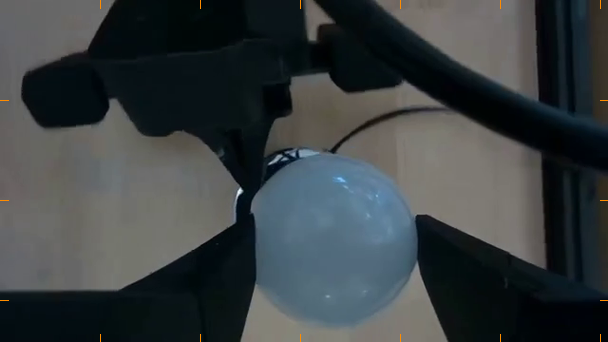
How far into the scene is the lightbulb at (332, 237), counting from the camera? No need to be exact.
Approximately 96 millimeters
